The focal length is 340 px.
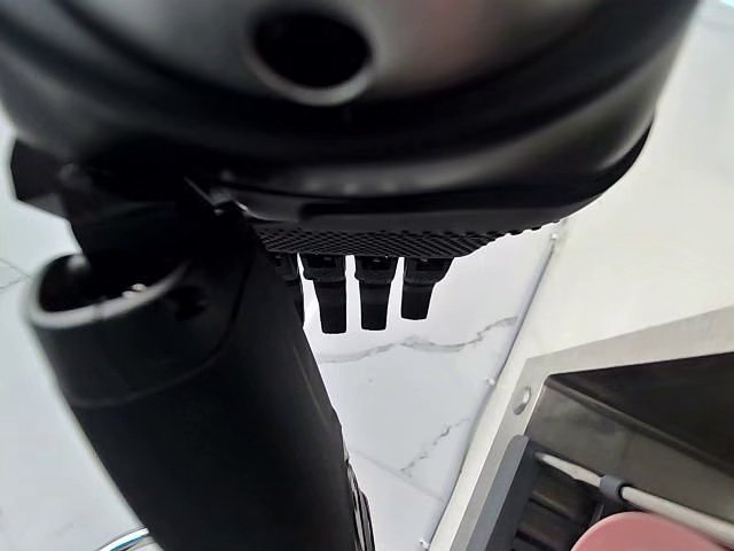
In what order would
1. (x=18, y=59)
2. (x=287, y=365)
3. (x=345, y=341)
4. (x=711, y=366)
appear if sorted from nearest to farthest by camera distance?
(x=18, y=59) → (x=287, y=365) → (x=711, y=366) → (x=345, y=341)

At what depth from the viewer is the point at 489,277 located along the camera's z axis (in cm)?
50.1

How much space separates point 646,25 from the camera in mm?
41

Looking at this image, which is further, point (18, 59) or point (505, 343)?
point (505, 343)

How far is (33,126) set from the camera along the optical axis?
0.145 ft

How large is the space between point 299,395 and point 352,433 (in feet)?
1.555

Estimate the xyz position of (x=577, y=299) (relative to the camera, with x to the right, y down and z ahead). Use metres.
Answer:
(0.271, 0.014, 0.444)

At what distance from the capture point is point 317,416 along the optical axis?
2.71 inches

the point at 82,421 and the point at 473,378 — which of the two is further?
the point at 473,378

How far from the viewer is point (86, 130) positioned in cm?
4.4

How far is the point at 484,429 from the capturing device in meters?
0.472

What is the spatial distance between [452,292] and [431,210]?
1.512 ft

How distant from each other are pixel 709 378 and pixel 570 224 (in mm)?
327

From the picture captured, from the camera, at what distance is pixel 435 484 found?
1.547ft

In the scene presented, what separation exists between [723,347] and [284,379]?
0.814ft

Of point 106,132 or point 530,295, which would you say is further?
point 530,295

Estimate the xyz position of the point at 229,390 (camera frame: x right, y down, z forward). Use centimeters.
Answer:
(-2.1, 1.6, 5.3)

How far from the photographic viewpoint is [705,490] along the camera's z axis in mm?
215

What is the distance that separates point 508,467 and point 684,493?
0.354 feet

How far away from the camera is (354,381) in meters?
0.509

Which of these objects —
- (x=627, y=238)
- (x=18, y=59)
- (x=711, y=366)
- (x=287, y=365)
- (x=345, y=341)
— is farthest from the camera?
(x=345, y=341)

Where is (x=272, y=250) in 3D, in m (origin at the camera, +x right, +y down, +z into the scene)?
(-0.023, -0.009, 0.086)

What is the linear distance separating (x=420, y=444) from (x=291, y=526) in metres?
0.458
